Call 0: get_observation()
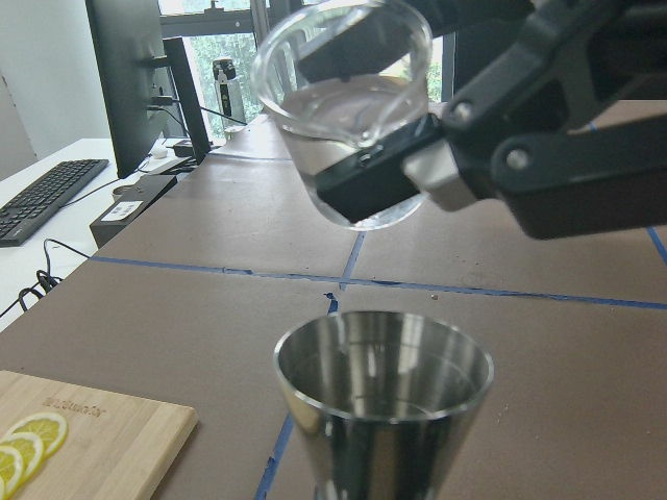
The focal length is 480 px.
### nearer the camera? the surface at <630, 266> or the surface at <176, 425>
surface at <176, 425>

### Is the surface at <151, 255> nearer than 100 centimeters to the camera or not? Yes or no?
yes

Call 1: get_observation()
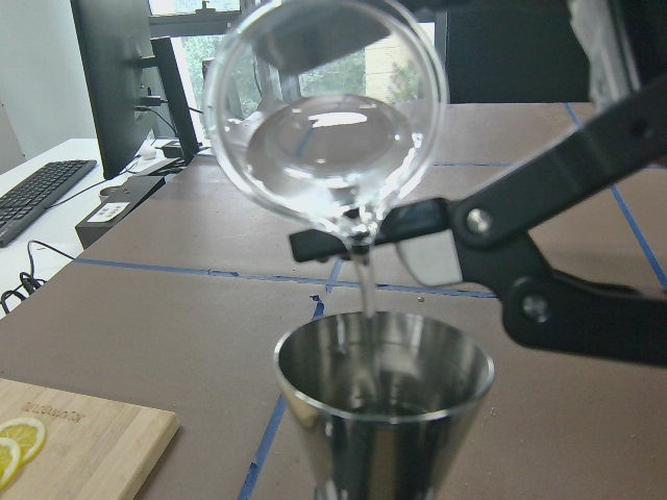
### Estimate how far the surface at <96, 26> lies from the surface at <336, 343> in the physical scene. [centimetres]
86.3

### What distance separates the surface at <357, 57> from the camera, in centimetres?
11.5

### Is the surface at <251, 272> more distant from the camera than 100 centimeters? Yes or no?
no

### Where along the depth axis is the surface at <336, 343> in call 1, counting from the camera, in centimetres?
19.3

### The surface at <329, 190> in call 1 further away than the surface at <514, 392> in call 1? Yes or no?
no

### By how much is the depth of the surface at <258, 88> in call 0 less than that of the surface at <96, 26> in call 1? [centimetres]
63.0

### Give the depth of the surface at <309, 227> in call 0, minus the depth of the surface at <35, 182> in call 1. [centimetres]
-46.7

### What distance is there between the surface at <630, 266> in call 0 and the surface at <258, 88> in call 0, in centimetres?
58.0

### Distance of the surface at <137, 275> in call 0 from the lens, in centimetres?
68.4

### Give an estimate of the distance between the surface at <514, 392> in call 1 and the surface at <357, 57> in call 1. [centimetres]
41.9

